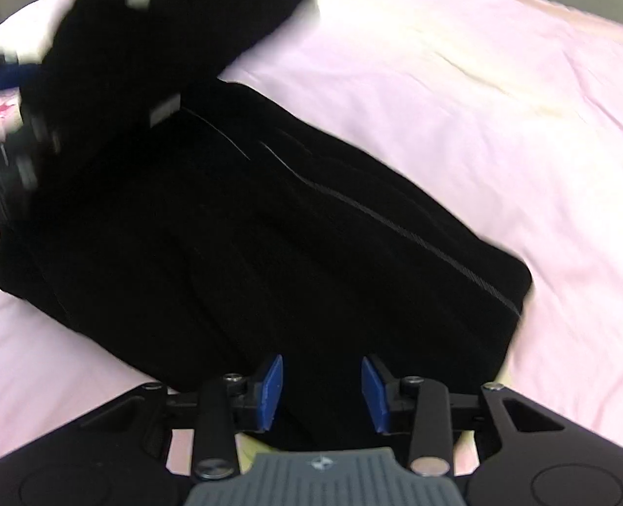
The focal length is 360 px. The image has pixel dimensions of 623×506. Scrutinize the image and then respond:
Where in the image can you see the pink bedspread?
(498,117)

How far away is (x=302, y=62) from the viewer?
1.282ft

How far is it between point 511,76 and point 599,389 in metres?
0.428

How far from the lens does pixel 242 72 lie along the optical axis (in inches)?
14.76

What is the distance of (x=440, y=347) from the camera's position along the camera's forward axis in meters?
0.216

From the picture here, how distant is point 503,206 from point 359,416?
23.9 centimetres

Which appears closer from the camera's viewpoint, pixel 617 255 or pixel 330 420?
pixel 330 420

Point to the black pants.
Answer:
[240,250]

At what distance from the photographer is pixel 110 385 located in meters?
0.207

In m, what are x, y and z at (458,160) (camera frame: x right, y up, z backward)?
(0.144, 0.092, -0.332)

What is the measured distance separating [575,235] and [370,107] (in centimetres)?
25.2

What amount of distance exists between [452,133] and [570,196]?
0.153 meters

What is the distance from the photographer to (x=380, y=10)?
48.2 cm

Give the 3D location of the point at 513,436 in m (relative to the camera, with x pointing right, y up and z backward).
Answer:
(0.041, -0.037, -0.060)

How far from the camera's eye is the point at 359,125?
34.3 centimetres

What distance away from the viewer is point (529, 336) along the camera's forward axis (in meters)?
0.251

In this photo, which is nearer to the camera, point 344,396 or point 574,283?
point 344,396

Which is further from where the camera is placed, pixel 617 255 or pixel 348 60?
pixel 348 60

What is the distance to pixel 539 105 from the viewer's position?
0.403 metres
